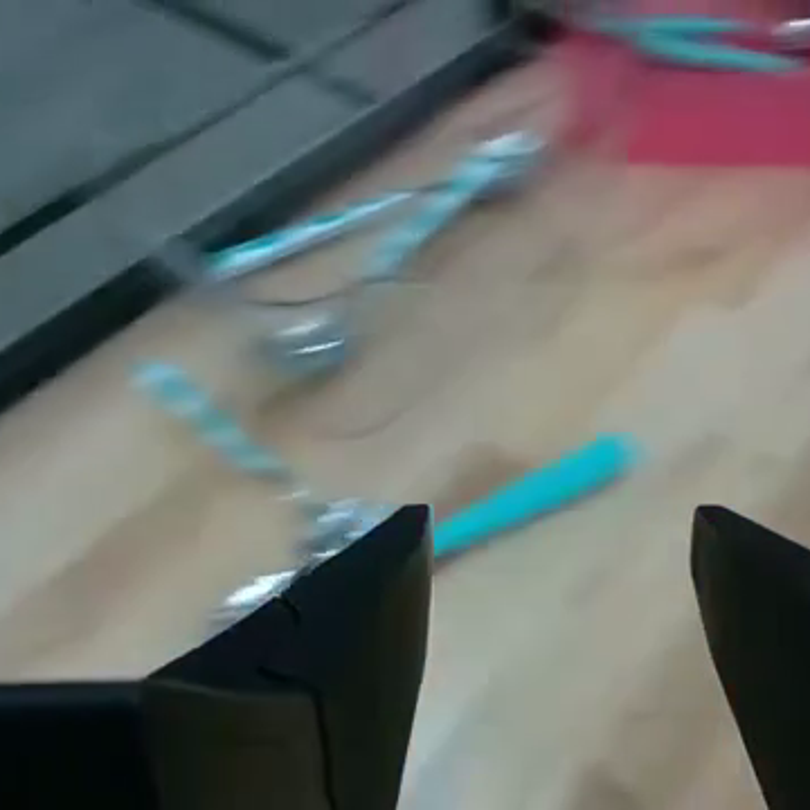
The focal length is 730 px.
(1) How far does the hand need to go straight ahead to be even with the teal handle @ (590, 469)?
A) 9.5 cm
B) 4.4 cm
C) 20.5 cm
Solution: C
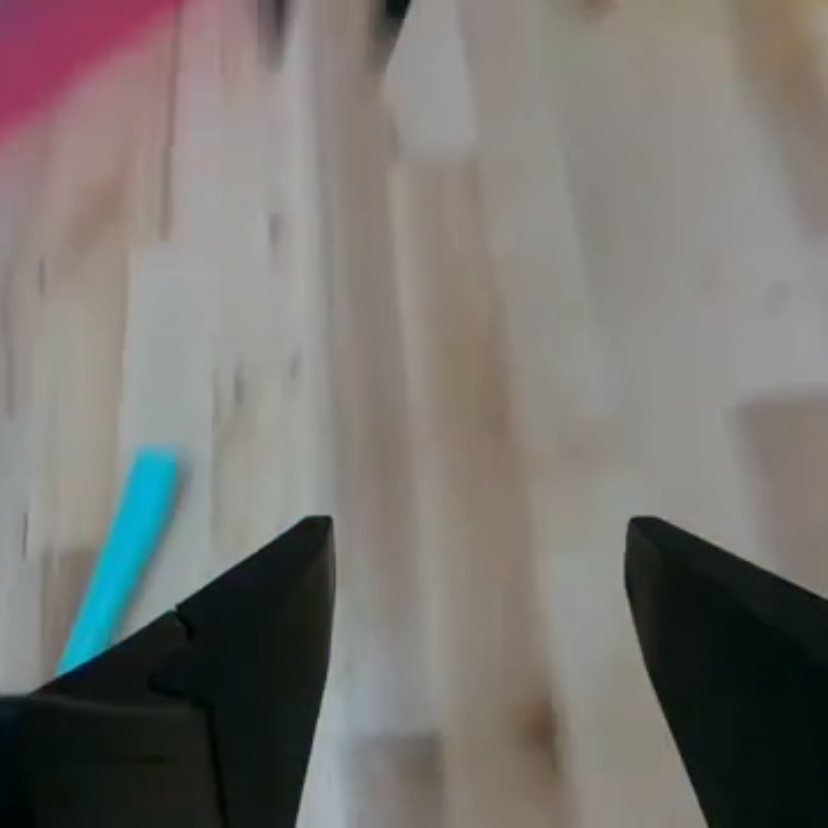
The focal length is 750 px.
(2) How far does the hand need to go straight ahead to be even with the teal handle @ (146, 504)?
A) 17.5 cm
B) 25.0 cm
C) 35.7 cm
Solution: A
